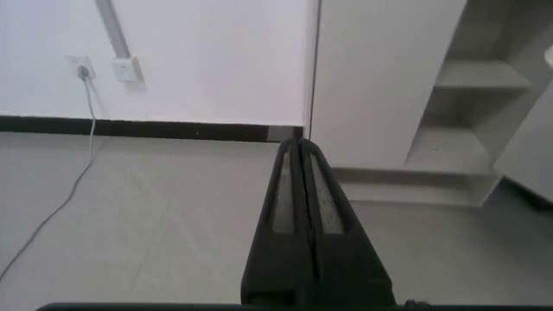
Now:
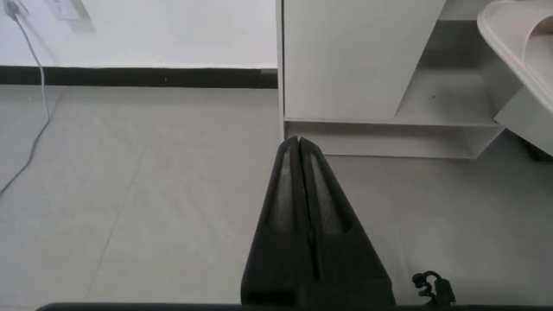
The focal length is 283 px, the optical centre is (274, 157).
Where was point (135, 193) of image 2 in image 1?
[167, 229]
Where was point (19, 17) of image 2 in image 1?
[87, 79]
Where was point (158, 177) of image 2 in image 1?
[189, 216]
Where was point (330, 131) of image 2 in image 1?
[346, 179]
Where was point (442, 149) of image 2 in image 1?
[449, 197]
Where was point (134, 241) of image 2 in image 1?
[165, 274]
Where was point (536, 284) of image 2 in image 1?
out of view
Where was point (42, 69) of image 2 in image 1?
[95, 121]
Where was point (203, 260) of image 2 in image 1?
[232, 294]
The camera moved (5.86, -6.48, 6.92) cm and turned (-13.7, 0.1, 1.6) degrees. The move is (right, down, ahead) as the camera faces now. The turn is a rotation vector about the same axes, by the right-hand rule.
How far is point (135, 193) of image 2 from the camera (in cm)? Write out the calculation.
Match in image 1: (167, 229)
Lens distortion: small
Corrected for the turn = (167, 229) rotated by (13.7, -0.1, -1.6) degrees = (171, 163)
Parallax in x = 171 - 135 = 36 px
Pixels from centre = 171 - 274 = -103 px
Depth = (focal length * move right - pixels from centre * move ahead) / parallax = (283 * 5.86 - (-103) * 6.92) / 36 = (1658.38 - (-712.76)) / 36 = 2371.14 / 36 = 65.9 cm
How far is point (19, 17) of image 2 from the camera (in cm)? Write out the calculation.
Match in image 1: (87, 79)
Lens distortion: small
Corrected for the turn = (87, 79) rotated by (13.7, -0.1, -1.6) degrees = (64, 5)
Parallax in x = 64 - 19 = 45 px
Pixels from centre = 64 - 274 = -210 px
Depth = (focal length * move right - pixels from centre * move ahead) / parallax = (283 * 5.86 - (-210) * 6.92) / 45 = (1658.38 - (-1453.2)) / 45 = 3111.58 / 45 = 69.1 cm
